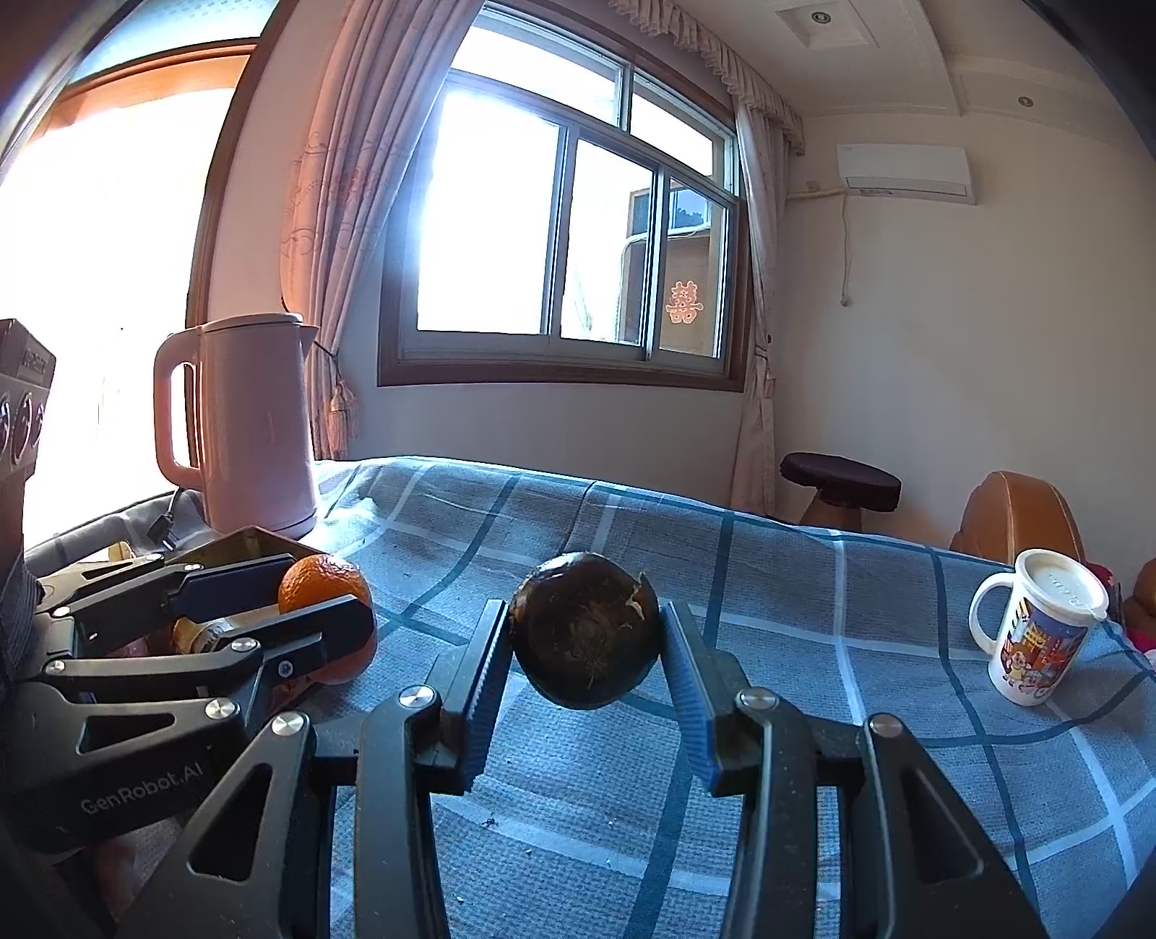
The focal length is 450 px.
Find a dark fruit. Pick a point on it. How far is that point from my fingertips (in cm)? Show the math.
Where the fingertips would meet: pixel (586, 620), depth ~ 12.9 cm
Dark fruit: pixel (585, 638), depth ~ 10.7 cm
Forward = object depth - fingertip depth = 10.7 - 12.9 = -2.2 cm
Right of the fingertips ~ 0.0 cm
Down from the fingertips ~ -0.1 cm
Distance = sqrt(forward**2 + right**2 + down**2) = sqrt((-2.2)**2 + 0.0**2 + (-0.1)**2) = 2.2 cm
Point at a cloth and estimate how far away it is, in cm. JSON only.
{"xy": [795, 591], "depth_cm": 31.9}
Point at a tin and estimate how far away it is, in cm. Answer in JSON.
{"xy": [245, 542], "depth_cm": 28.8}
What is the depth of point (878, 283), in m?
1.755
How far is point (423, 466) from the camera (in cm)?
46.0
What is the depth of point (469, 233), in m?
1.188
